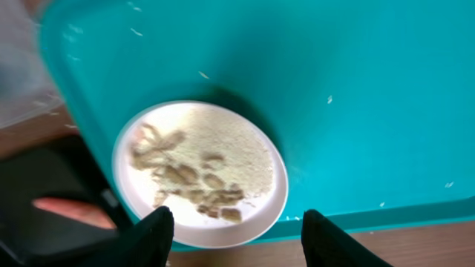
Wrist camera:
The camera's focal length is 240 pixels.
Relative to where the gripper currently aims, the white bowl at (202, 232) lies 4.4 centimetres left and 17.1 centimetres down.
